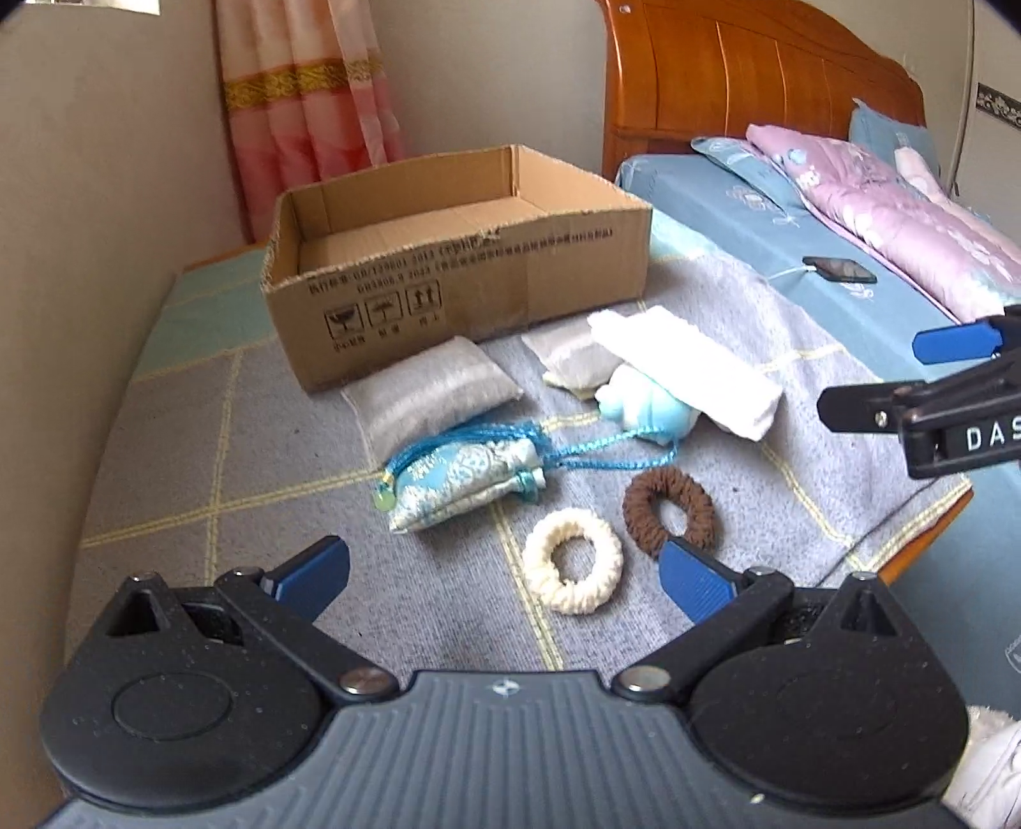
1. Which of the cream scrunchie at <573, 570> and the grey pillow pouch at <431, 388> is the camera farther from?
The grey pillow pouch
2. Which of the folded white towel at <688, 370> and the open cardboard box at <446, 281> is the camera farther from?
The open cardboard box
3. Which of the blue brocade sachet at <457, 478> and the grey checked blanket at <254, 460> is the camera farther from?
The grey checked blanket
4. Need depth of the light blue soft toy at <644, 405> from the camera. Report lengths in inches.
~8.9 inches
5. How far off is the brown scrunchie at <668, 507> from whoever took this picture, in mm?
~217 millimetres
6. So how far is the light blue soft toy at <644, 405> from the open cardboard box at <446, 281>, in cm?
~13.6 centimetres
